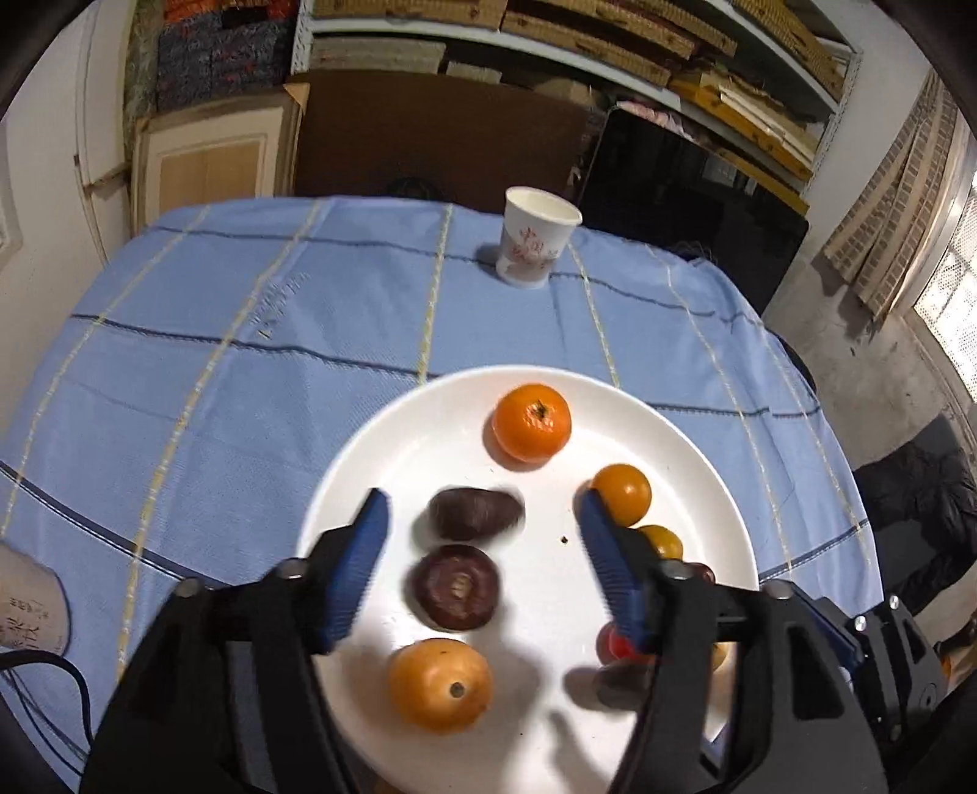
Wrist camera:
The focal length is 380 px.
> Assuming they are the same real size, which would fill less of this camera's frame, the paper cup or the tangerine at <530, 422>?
The paper cup.
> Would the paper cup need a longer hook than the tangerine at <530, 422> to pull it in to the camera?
Yes.
